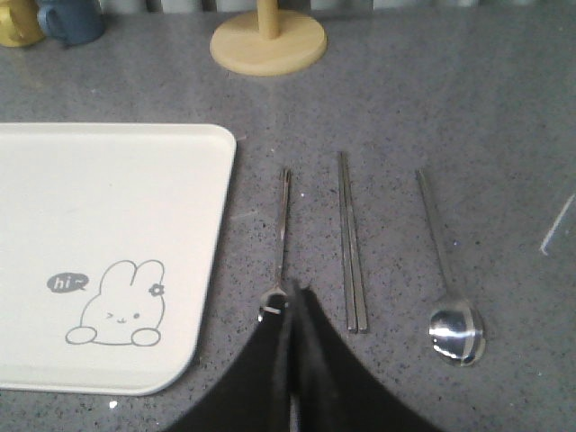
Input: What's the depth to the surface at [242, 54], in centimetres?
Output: 53.9 centimetres
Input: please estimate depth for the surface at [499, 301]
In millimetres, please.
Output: 322 millimetres
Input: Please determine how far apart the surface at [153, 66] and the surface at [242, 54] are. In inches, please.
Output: 4.4 inches
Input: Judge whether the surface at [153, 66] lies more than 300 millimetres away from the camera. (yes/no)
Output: yes
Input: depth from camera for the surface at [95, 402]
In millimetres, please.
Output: 290 millimetres
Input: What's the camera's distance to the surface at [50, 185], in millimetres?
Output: 416 millimetres
